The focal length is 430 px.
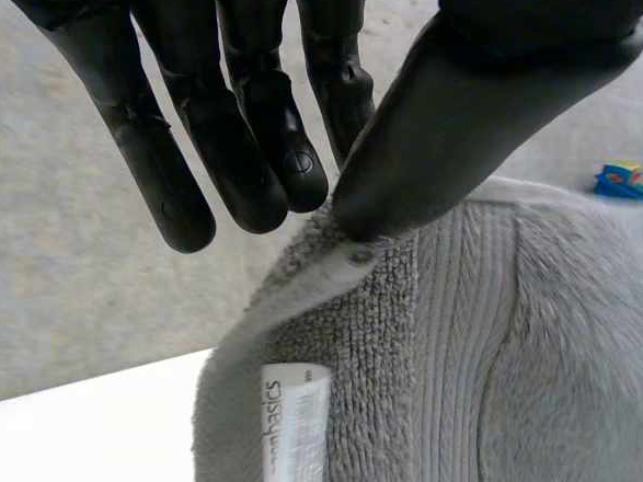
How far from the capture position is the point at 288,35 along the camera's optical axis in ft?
2.516

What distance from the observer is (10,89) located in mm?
536

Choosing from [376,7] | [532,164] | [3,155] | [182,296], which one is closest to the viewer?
[3,155]

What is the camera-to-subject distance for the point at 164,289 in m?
0.654

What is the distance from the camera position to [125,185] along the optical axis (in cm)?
61.9

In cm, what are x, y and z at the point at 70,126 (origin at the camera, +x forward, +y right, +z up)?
(57.5, -34.1, 15.6)

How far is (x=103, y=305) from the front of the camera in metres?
0.605

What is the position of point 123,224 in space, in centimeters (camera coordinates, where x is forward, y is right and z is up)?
(61.8, -28.8, 2.5)

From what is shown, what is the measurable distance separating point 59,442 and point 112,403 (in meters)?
0.082

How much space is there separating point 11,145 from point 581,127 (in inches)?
57.48

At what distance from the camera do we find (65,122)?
0.572 m

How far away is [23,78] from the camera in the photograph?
54.4 centimetres

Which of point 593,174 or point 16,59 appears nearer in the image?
point 16,59

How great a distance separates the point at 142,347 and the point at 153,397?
12.5 centimetres

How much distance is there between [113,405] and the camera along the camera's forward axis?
1.677 ft

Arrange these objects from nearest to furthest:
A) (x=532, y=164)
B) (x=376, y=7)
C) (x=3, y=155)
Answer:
(x=3, y=155) → (x=376, y=7) → (x=532, y=164)

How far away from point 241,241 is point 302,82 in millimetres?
312

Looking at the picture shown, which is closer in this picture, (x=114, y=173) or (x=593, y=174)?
(x=114, y=173)

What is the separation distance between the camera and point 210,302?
698 millimetres

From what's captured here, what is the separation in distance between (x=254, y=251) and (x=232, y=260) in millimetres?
43

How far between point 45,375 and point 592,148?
1.564 m

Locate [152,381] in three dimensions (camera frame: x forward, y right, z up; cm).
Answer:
(57.7, -22.9, -19.1)

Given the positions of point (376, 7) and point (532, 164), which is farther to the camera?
point (532, 164)
